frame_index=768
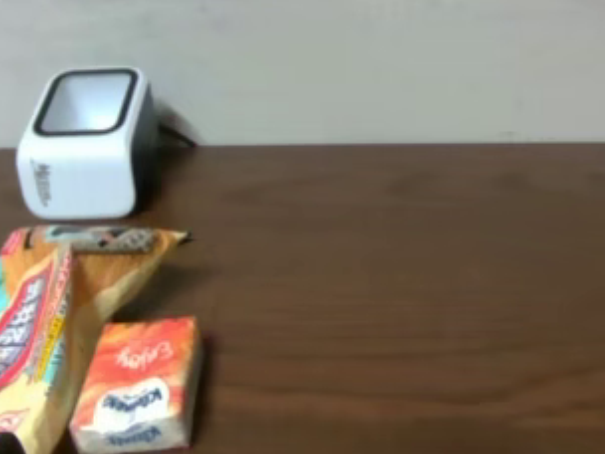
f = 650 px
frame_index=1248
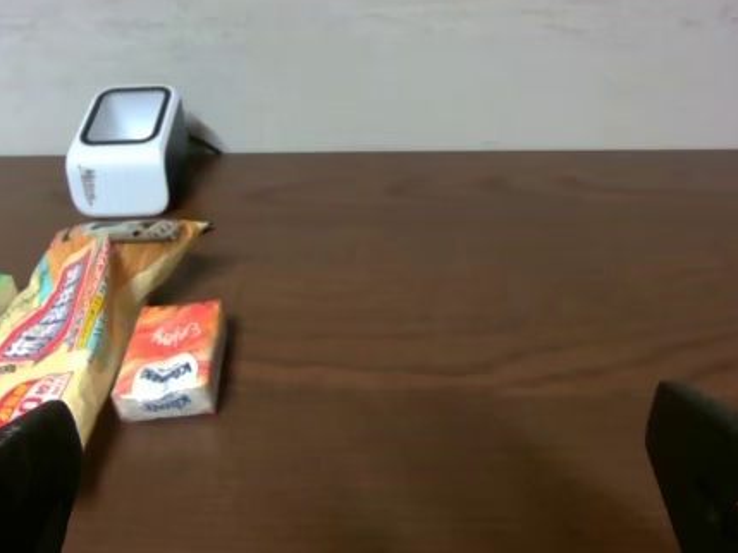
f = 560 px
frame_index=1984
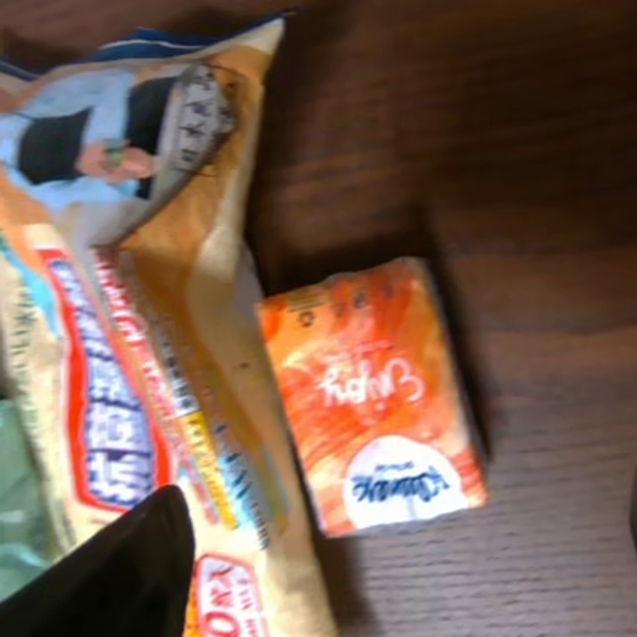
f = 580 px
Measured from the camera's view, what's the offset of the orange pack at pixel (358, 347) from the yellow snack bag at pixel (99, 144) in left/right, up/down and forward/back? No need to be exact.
61 millimetres right, 51 millimetres down, 23 millimetres forward
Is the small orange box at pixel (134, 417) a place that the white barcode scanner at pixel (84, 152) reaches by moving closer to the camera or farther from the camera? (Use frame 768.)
closer
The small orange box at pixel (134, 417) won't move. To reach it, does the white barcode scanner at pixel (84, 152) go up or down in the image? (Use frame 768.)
down
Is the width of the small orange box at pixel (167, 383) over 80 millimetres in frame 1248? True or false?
false
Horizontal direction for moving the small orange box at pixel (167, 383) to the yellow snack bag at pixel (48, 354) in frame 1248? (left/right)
left
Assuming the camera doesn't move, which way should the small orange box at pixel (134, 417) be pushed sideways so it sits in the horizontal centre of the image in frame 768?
right
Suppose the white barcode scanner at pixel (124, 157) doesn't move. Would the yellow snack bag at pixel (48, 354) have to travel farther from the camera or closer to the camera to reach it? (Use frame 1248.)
farther
